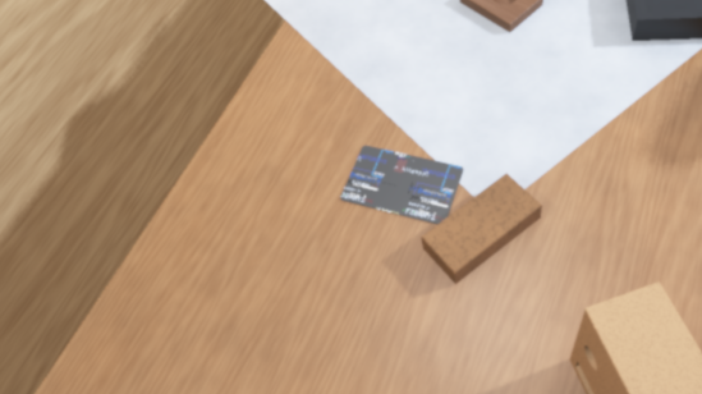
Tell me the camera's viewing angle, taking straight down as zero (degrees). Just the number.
32

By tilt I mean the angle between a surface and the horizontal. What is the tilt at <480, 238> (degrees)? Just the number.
0

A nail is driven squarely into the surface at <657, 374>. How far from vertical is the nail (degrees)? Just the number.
0

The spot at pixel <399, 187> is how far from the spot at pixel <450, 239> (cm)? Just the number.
7.2

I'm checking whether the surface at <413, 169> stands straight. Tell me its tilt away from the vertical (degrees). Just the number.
90

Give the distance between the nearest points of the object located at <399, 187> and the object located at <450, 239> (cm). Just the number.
0.6

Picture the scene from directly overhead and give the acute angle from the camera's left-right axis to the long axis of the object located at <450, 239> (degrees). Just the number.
35

